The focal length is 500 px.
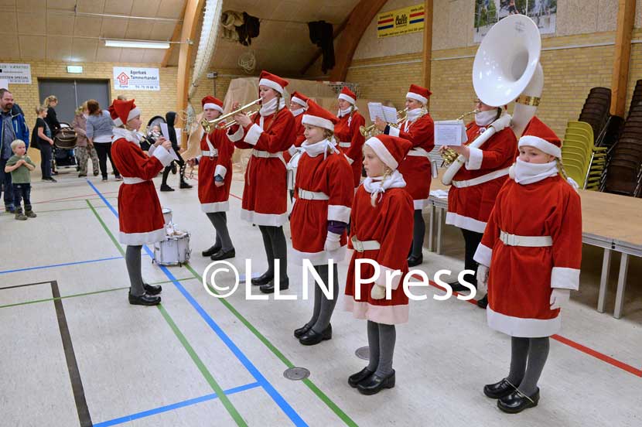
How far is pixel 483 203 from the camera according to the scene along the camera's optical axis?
401cm

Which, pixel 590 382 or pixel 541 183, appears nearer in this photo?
pixel 541 183

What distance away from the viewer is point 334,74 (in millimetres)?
16031

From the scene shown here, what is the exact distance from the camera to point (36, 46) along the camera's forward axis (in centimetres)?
1384

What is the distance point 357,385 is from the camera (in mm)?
2912

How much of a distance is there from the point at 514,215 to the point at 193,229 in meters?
4.90

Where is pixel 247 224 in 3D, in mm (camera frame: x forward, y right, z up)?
(6840, -1008, -153)

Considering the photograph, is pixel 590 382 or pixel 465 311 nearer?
pixel 590 382

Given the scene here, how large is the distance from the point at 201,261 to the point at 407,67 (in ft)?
32.0

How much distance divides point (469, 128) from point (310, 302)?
6.59 ft

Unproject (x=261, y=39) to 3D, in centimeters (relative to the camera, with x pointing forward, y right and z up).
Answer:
(1541, -182, 536)

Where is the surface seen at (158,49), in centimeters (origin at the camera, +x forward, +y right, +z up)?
(1527, -496, 498)

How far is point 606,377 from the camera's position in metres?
3.07

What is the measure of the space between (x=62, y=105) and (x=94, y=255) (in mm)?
11559

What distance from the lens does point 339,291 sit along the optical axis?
4555 mm

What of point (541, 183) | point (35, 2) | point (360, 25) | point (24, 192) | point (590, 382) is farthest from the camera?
point (360, 25)

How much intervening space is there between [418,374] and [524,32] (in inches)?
88.9

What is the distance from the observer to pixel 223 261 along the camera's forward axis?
5.34 metres

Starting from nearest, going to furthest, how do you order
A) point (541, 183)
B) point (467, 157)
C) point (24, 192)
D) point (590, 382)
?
point (541, 183), point (590, 382), point (467, 157), point (24, 192)

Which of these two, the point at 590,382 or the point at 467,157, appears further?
the point at 467,157

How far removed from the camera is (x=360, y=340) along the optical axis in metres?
3.53

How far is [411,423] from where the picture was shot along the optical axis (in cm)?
261

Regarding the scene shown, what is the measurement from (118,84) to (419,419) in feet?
50.5
